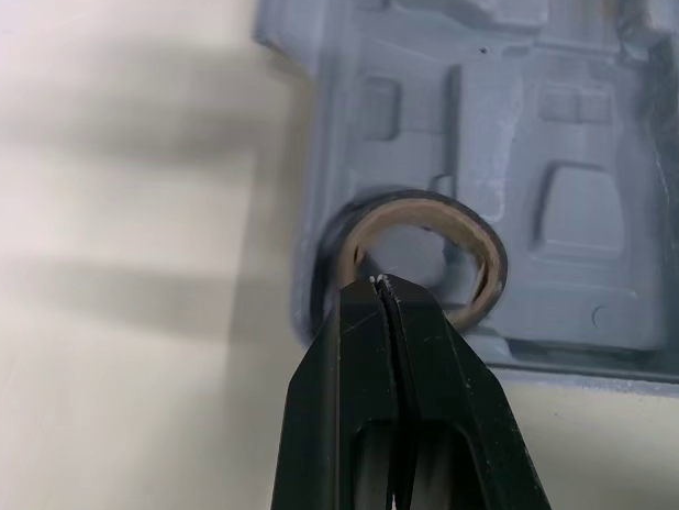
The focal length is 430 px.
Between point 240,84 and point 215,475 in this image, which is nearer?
point 215,475

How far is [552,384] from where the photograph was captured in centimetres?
10.5

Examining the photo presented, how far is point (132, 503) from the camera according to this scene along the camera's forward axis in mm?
108

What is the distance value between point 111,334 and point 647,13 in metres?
0.196

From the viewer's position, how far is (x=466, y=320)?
0.109 m

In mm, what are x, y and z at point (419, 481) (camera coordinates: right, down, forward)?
(11, 32, 61)

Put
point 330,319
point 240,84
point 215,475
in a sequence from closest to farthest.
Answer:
point 330,319 < point 215,475 < point 240,84

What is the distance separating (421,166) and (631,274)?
0.070m

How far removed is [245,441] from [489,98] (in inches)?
4.90

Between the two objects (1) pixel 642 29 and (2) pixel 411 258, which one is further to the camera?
(1) pixel 642 29

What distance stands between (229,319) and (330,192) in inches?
1.79

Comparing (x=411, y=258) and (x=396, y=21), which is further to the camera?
(x=396, y=21)

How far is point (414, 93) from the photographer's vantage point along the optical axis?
0.451 ft

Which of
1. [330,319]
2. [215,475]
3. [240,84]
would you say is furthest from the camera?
[240,84]

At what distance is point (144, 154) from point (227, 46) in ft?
0.149

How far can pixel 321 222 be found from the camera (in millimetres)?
119

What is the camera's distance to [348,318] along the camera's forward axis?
73mm

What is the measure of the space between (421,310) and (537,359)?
0.199 ft

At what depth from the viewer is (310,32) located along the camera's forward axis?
125 mm

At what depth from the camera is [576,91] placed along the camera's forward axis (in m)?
0.143

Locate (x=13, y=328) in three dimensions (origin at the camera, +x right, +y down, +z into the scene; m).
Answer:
(-0.090, 0.020, 0.118)

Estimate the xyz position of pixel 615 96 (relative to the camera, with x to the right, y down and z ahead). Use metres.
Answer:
(0.092, -0.053, 0.143)

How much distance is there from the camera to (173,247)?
0.126 metres
